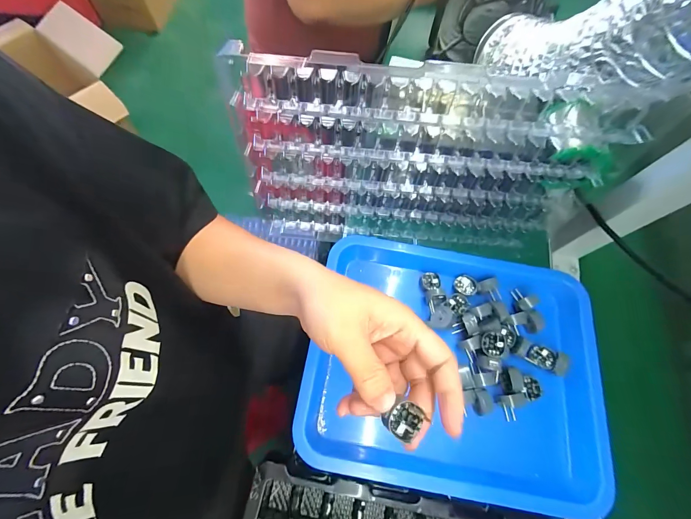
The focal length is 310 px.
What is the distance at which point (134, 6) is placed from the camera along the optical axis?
154.1 cm

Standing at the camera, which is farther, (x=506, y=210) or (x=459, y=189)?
(x=506, y=210)

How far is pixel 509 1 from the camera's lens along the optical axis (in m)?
0.505

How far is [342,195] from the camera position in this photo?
1.227 feet

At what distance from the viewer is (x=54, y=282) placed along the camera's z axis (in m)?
0.182

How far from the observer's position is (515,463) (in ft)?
1.130

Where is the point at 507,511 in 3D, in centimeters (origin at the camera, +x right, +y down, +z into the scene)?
(16.8, 26.1, 31.9)

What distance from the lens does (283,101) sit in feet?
0.885

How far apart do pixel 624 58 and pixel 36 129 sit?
0.453 meters

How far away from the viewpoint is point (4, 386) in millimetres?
162

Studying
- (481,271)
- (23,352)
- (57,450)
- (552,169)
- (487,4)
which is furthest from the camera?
(487,4)

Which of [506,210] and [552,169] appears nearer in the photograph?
[552,169]

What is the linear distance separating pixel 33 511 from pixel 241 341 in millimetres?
292

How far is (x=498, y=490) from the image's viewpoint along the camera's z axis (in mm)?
308

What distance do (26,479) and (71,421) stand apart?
0.116 feet

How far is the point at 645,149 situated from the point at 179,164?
1.593 ft

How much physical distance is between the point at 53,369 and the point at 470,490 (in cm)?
36.1

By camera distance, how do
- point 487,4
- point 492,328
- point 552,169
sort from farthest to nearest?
point 487,4, point 492,328, point 552,169

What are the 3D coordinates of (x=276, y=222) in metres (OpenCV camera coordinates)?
(-0.097, -0.052, 0.432)

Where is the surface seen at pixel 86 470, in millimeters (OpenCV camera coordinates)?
(-191, 155, 228)

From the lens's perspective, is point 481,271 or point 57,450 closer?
point 57,450

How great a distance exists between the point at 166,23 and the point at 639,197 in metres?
2.158

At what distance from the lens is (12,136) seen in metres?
0.167
